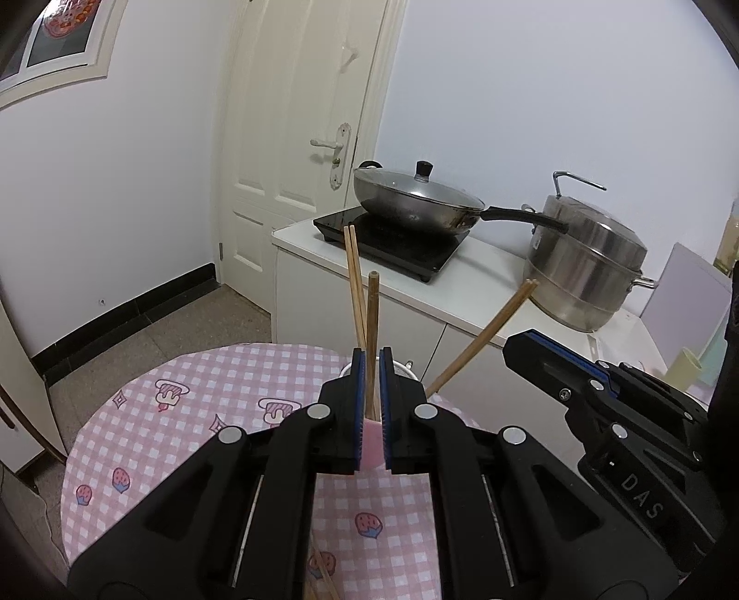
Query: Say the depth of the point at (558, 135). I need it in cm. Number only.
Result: 61.2
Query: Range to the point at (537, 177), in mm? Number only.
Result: 696
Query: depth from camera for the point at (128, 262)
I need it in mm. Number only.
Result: 1084
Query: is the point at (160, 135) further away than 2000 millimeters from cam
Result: Nope
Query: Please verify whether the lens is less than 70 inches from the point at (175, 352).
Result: Yep
